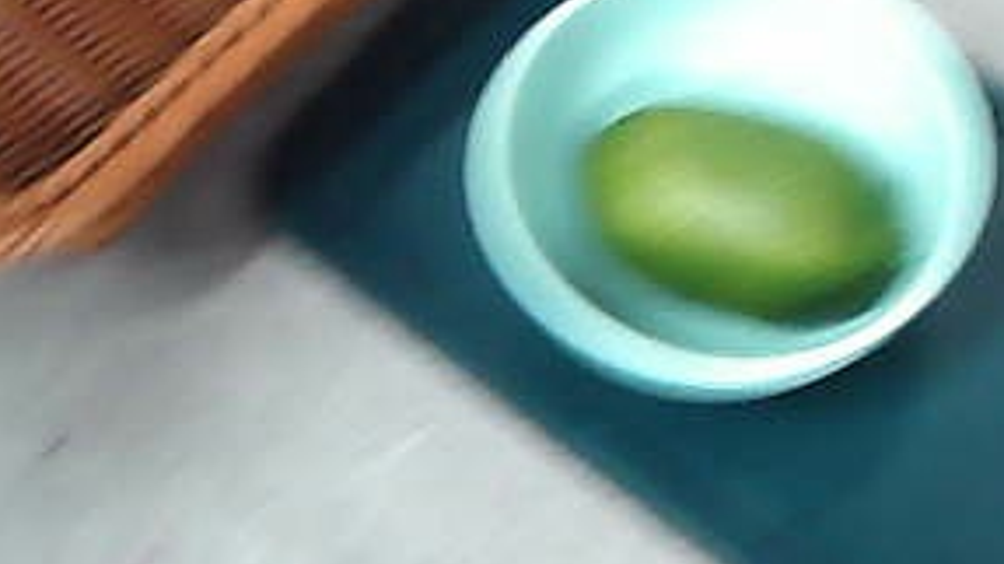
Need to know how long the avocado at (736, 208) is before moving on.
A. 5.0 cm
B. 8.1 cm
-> B
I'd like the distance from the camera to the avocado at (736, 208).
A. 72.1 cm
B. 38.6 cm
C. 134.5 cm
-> B
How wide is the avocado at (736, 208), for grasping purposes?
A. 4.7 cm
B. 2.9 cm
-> A
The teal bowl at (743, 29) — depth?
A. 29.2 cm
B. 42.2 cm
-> B
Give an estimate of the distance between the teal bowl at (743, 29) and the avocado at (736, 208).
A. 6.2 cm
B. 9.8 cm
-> A
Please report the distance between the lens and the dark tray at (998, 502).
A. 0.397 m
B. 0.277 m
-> A
